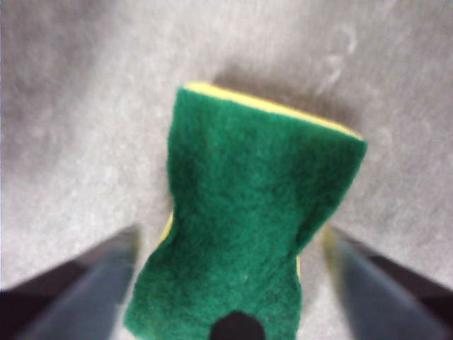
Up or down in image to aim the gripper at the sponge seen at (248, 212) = Up.
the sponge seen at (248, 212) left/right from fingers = Right: 0.6 cm.
